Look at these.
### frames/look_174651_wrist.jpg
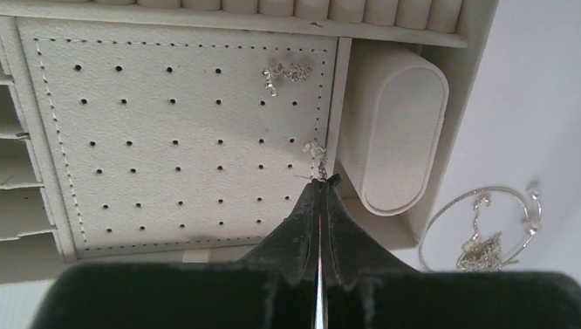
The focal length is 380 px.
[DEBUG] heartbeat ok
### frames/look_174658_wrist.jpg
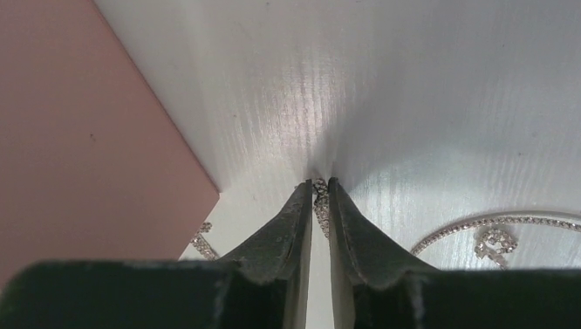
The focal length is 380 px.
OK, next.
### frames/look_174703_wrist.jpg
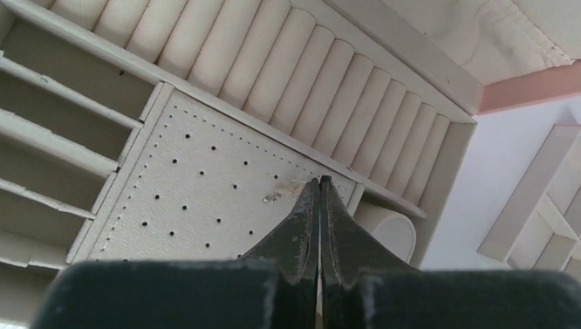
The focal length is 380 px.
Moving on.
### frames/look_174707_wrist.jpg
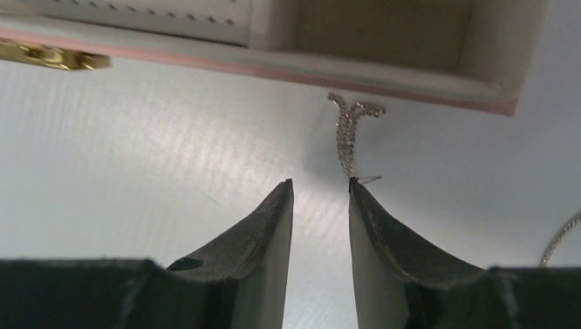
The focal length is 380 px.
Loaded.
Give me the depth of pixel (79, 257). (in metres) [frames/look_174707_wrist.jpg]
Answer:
approx. 0.208 metres
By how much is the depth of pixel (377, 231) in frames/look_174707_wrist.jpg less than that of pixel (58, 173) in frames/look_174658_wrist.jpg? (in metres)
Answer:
0.022 metres
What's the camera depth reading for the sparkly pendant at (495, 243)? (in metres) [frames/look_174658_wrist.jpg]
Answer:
approx. 0.137 metres
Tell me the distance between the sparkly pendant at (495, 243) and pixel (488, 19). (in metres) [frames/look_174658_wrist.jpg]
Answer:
approx. 0.085 metres
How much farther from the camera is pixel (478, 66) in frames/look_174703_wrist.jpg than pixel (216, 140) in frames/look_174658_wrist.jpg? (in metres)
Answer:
0.049 metres
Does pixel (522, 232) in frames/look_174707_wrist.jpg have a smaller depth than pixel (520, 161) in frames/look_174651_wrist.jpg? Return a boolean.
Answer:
true
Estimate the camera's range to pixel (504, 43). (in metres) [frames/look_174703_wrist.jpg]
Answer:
approx. 0.177 metres
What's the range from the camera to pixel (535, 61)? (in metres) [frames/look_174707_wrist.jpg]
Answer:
approx. 0.135 metres
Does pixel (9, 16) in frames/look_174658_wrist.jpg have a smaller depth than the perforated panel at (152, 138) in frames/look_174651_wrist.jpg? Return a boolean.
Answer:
true
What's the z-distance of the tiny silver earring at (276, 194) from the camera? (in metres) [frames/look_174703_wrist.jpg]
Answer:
approx. 0.183 metres
